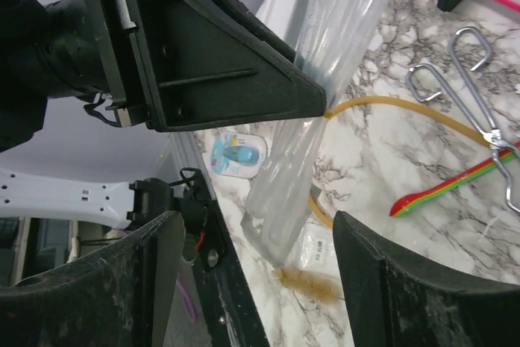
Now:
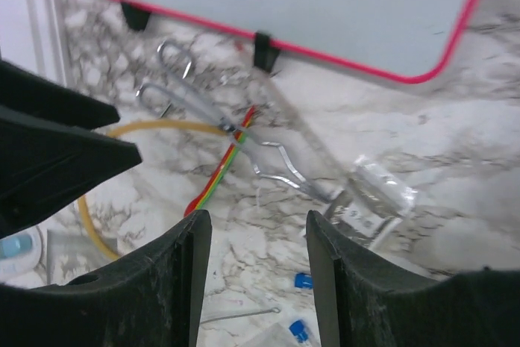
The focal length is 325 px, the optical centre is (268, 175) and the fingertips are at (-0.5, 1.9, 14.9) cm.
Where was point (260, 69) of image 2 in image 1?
out of view
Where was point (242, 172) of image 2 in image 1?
[484, 192]
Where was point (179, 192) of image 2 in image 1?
[401, 179]
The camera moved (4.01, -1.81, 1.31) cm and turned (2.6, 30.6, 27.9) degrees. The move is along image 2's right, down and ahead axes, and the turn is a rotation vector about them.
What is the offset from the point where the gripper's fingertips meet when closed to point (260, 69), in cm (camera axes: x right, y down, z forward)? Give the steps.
In image 1: out of view, so can't triangulate
Depth ≈ 28.1 cm
Right of the camera ≈ -0.8 cm
Down from the camera ≈ -9.3 cm
Offset = (right, down, depth) − fingertips = (-0.8, -9.3, 28.1) − (-0.5, 1.9, 14.9) = (-0.3, -11.2, 13.2) cm
If I closed now, would that point be between the fingertips? no
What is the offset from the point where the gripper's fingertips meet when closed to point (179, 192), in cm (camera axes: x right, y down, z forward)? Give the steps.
In image 1: (401, 179)
Lens distortion: small
Corrected for the turn = (401, 179) rotated by (-2.6, -30.6, -27.9) degrees = (218, 175)
Disparity in x = 218 − 179 = 39 px
Pixels from centre = 218 − 268 = -50 px
Depth = (focal length × move right − pixels from centre × move ahead) ÷ disparity = (325 × 4.01 − (-50) × 1.31) ÷ 39 = (1303.25 − (-65.5)) ÷ 39 = 1368.75 ÷ 39 = 35.1 cm
Right of the camera = (x − centre x) × depth ÷ focal length = (179 − 268) × 35.1 ÷ 325 = -9.6 cm
Down from the camera = (y − centre y) × depth ÷ focal length = (192 − 175) × 35.1 ÷ 325 = 1.8 cm
Offset = (right, down, depth) − fingertips = (-9.6, 1.8, 35.1) − (-0.5, 1.9, 14.9) = (-9.1, -0.1, 20.2) cm
If I closed now, would that point be between the fingertips? no
